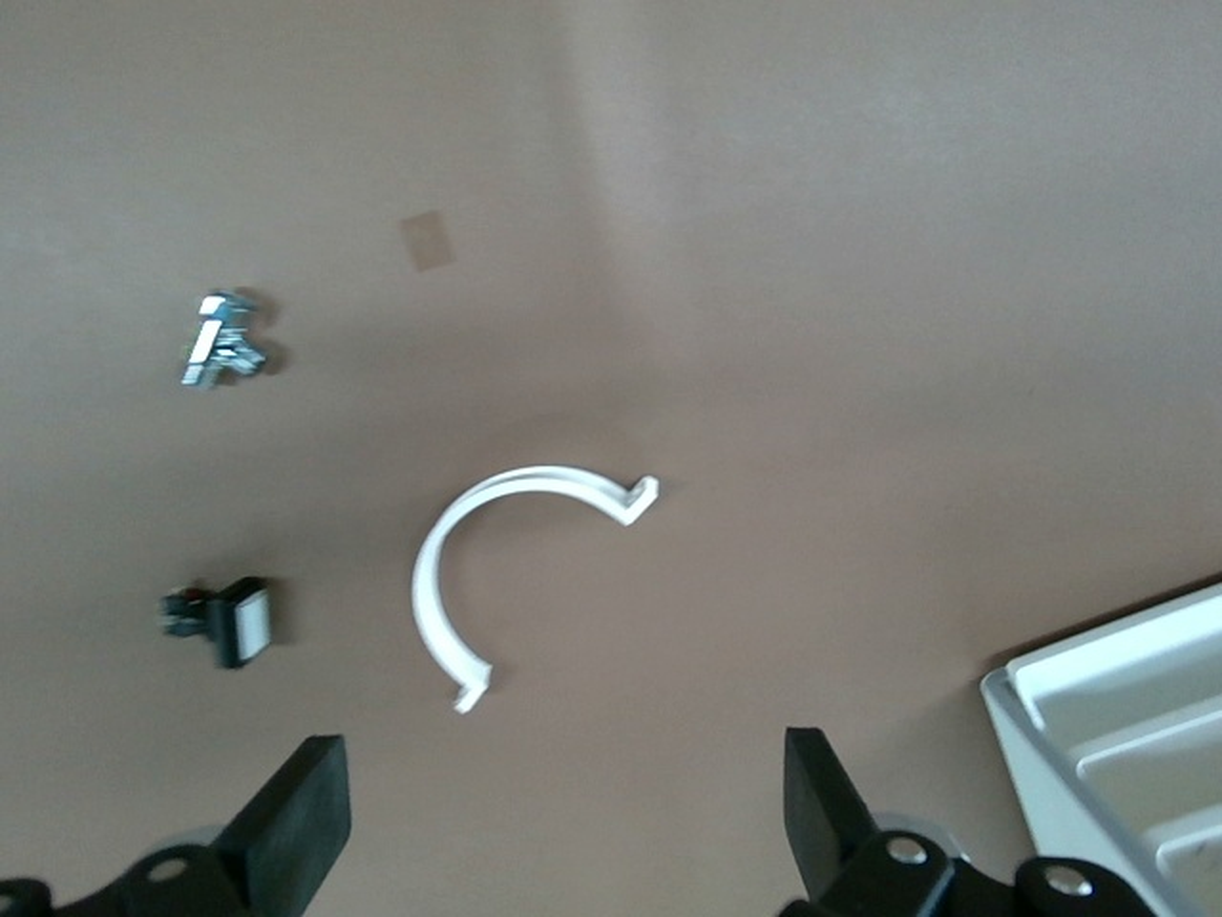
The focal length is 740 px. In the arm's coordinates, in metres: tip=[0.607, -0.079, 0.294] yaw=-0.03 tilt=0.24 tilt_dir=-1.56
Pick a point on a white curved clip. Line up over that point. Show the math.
White curved clip: at (445, 532)
Going straight down, the gripper lands at: (593, 410)
Offset right in the picture ~ -0.093 m
Offset up in the picture ~ -0.072 m
Picture right, in the arm's axes = (cos(yaw), sin(yaw)) = (cos(-0.03), sin(-0.03)) = (1.000, -0.030)
Picture up, in the arm's axes = (-sin(yaw), cos(yaw)) = (0.030, 1.000)
Move = offset right * picture right + offset up * picture up = -0.093 * (1.000, -0.030) + (-0.072) * (0.030, 1.000) = (-0.095, -0.069) m
Target = tip + move = (0.607, -0.079) + (-0.095, -0.069) = (0.512, -0.148) m
Distance to move = sqrt((-0.095)**2 + (-0.069)**2) = 0.117 m
Already lined up (within 0.02 m)? 0.117 >= 0.02, so no
